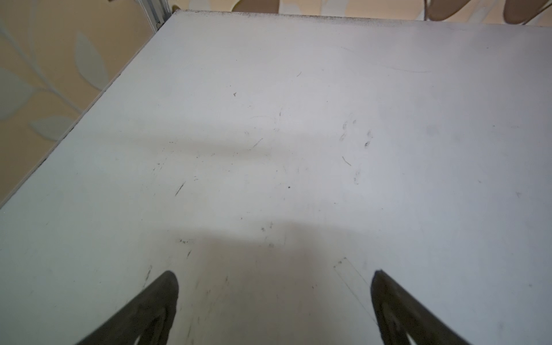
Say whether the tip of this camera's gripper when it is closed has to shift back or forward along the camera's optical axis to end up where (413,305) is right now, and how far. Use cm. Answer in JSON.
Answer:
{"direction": "back", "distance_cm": 2.5}

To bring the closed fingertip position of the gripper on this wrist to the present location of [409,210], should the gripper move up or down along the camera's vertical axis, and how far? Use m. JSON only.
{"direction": "up", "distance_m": 0.021}

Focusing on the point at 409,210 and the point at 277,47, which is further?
the point at 277,47

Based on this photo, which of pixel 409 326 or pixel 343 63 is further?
pixel 343 63

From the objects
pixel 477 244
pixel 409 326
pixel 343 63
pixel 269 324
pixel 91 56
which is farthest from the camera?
pixel 91 56

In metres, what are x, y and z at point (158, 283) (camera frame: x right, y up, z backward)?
(-0.050, -0.044, -0.082)

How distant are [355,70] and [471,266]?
0.232 metres

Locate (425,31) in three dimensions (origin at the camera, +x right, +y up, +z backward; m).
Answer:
(0.245, 0.215, -0.314)

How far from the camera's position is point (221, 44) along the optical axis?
30.2 cm

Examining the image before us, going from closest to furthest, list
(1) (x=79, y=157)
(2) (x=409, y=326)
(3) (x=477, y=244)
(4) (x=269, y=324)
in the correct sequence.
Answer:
(2) (x=409, y=326) < (4) (x=269, y=324) < (3) (x=477, y=244) < (1) (x=79, y=157)

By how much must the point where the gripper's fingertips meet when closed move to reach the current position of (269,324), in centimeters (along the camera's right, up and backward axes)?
(-0.3, -3.9, -2.8)

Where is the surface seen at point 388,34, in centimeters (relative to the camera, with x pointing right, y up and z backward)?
(18.3, 21.1, -31.3)

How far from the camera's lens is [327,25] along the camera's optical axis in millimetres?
332

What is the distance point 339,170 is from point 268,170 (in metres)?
0.066

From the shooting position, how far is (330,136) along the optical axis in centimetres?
20.1

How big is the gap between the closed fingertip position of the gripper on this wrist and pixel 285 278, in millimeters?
46

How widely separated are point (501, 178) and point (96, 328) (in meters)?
0.334

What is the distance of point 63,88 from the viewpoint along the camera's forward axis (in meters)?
0.261

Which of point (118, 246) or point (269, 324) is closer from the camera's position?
point (269, 324)

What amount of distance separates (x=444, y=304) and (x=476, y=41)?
37.8cm

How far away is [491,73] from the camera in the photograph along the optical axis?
254 millimetres

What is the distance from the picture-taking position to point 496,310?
12.4 centimetres

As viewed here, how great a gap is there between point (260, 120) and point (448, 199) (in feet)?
0.618

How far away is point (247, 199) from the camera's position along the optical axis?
0.544 ft

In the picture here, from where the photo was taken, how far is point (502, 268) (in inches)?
5.36

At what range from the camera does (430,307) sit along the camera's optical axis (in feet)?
0.410
